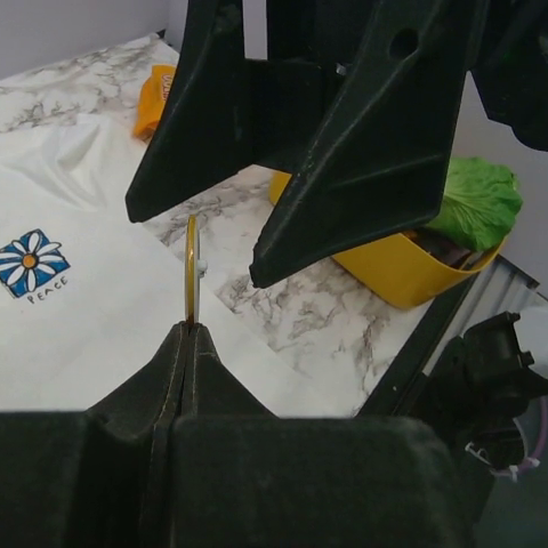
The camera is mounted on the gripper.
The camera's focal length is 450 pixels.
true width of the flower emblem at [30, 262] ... 8 centimetres
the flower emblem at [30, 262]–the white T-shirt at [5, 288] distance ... 4 centimetres
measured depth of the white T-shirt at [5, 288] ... 50 centimetres
